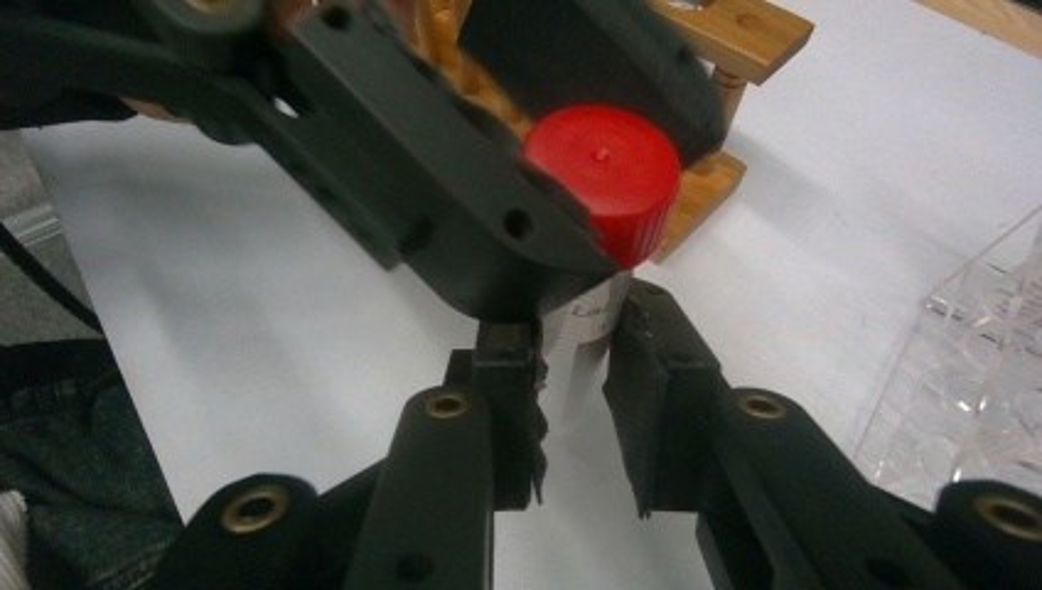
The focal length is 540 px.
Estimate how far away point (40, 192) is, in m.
1.126
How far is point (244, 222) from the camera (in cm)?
25.2
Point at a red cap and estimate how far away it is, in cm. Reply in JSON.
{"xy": [608, 173], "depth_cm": 5.5}
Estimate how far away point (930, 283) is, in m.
0.236
